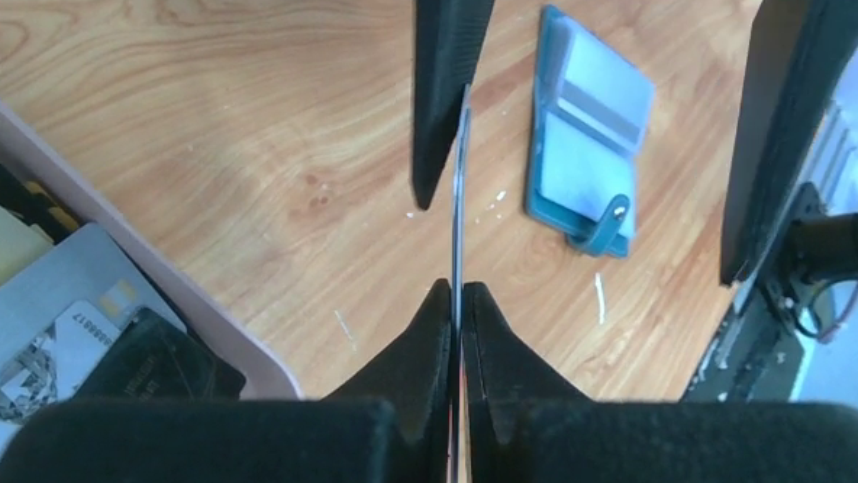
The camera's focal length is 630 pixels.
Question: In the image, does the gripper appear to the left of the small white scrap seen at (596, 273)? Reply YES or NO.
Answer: YES

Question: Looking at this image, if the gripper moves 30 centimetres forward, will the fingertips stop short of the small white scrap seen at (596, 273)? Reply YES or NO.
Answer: NO

